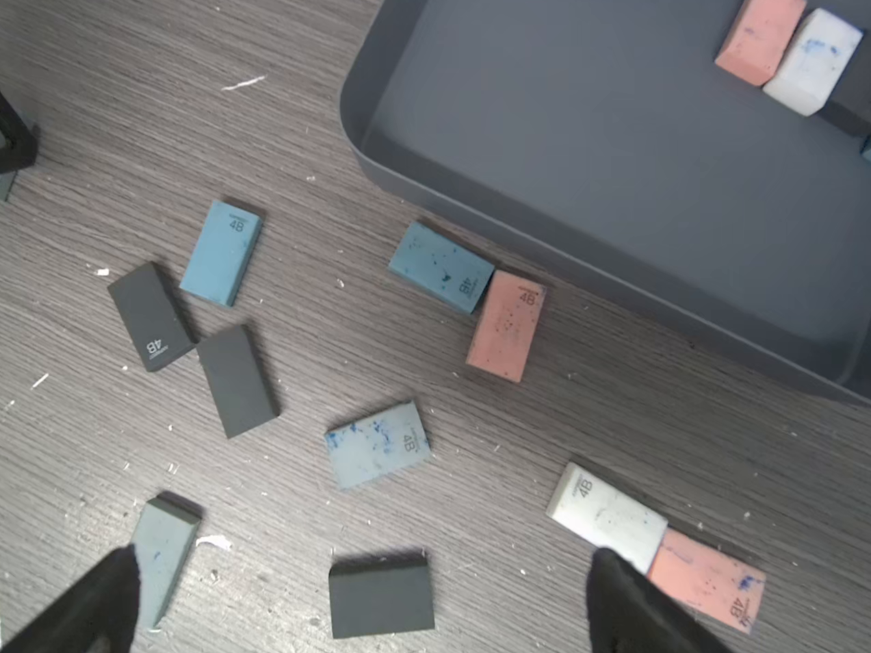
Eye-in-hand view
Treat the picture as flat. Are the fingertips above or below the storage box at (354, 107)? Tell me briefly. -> In the picture, the fingertips are below the storage box at (354, 107).
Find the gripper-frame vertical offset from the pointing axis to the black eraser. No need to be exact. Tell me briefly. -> That's 10 cm down, gripper frame.
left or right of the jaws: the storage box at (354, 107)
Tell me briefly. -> Left.
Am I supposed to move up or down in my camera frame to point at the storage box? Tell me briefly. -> Nudge it up.
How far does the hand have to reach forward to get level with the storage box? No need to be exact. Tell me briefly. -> 17 cm in the pointing direction.
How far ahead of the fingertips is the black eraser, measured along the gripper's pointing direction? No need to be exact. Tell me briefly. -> About 6 cm, forward only.
